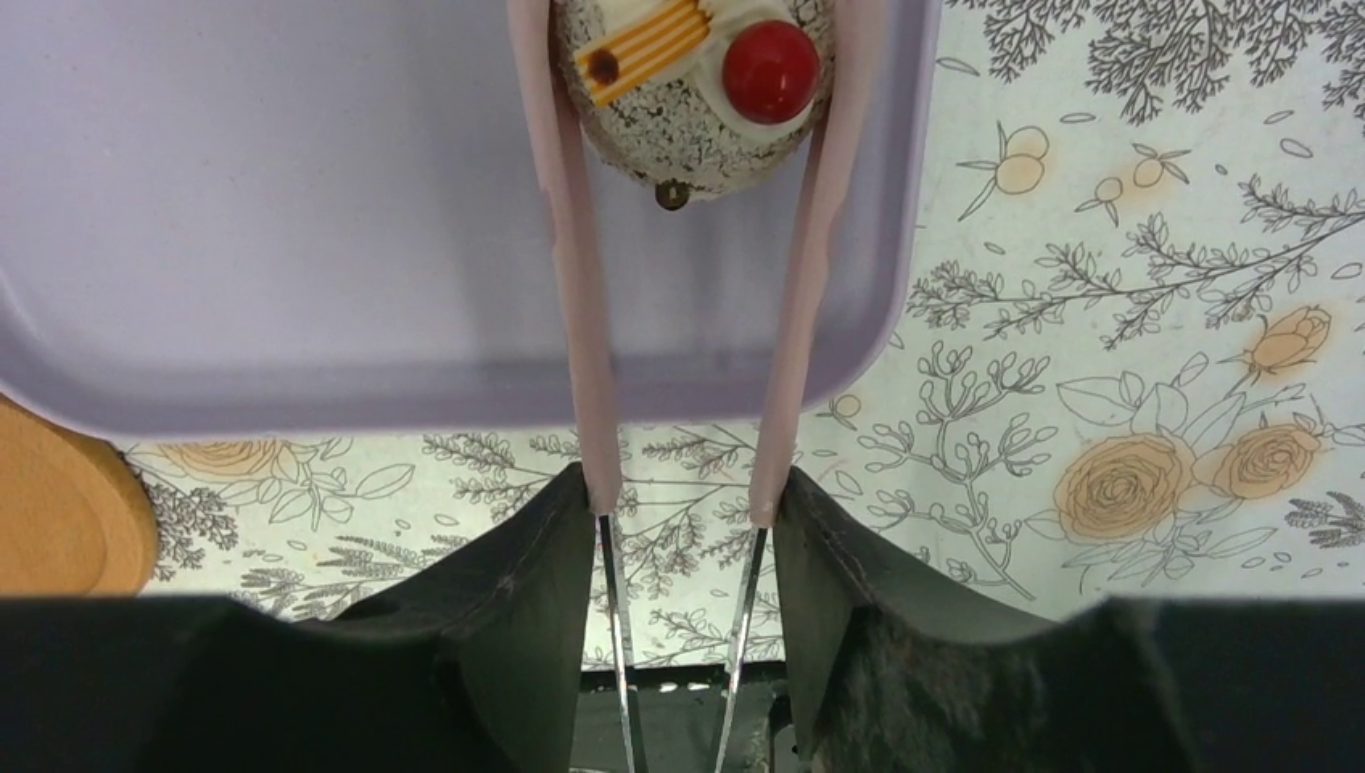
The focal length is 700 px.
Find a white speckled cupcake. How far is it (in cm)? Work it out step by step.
Location: (660, 132)
Edges: (575, 104), (828, 104)
Span in the image = 828 − 575 = 253 px
Physical span ≈ 3.7 cm
Depth = focal length × physical span / span in the image = 700 × 3.7 / 253 = 10.2 cm
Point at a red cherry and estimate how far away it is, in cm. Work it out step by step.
Location: (770, 71)
Edges: (736, 37), (805, 107)
Span in the image = √((805 − 736)² + (107 − 37)²) = 98 px
Physical span ≈ 1.3 cm
Depth = focal length × physical span / span in the image = 700 × 1.3 / 98 = 9.3 cm
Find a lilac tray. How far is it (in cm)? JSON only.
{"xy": [277, 274], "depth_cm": 16.6}
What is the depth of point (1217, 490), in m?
0.204
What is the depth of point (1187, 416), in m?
0.192
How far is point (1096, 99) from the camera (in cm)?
15.2
